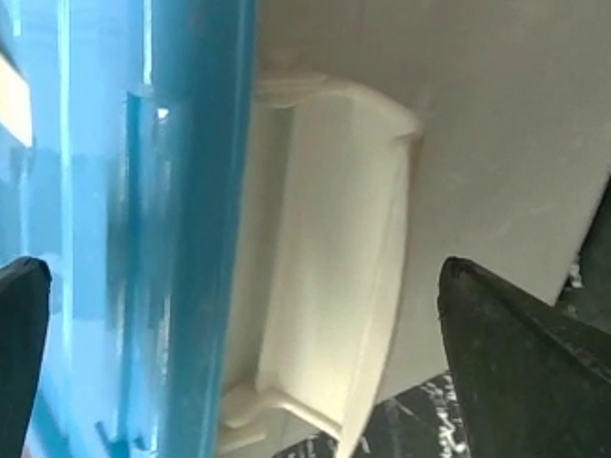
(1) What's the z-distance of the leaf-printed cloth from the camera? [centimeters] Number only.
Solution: Not in frame.
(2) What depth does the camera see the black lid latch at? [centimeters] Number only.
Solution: No black lid latch in view.
(3) At which pixel can you see the white latch, and how far away, in centimeters?
Solution: (326, 251), 15.4 cm
